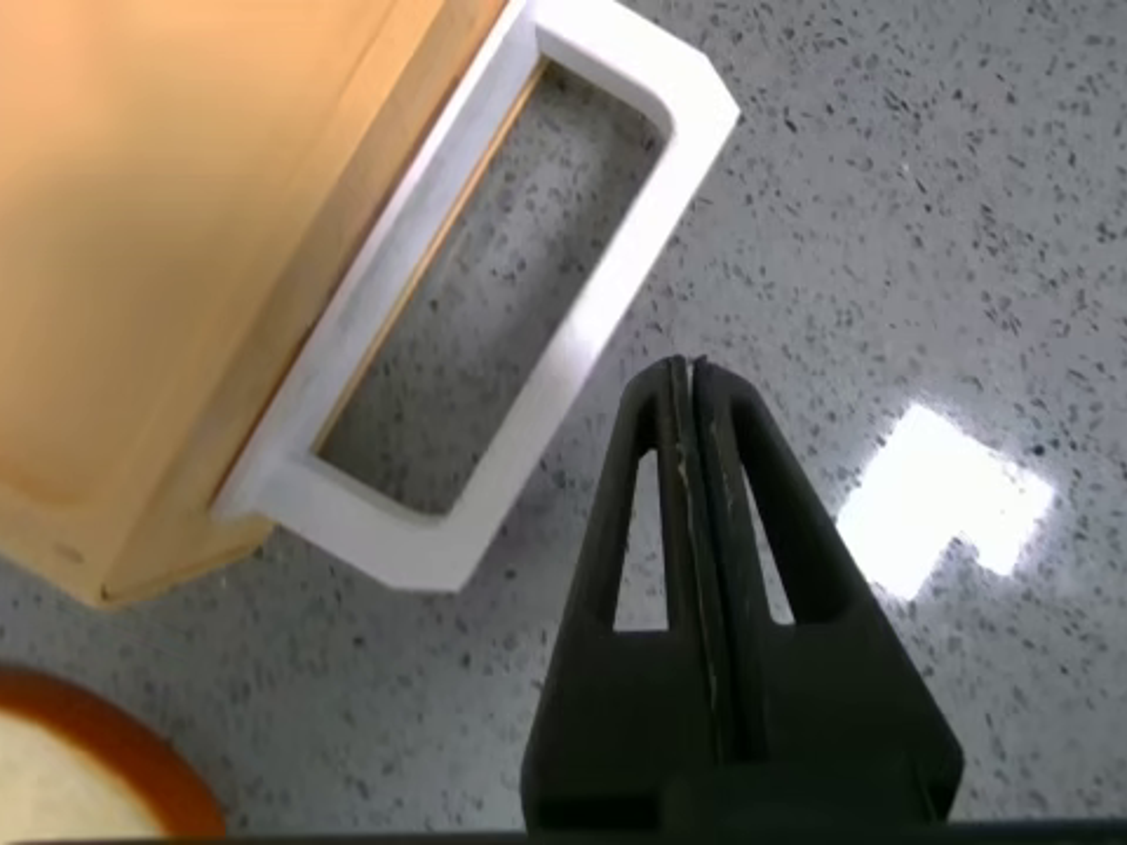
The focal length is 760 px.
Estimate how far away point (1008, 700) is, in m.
0.222
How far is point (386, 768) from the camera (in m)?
0.220
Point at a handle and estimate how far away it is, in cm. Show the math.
Location: (416, 550)
Opposite edges: (372, 233), (593, 363)
Apparent size = √((593 - 372)² + (363 - 233)²) = 256 px
Real size ≈ 5.6 cm
Depth = focal length × real size / apparent size = 760 × 5.6 / 256 = 16.6 cm
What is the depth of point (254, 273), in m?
0.141
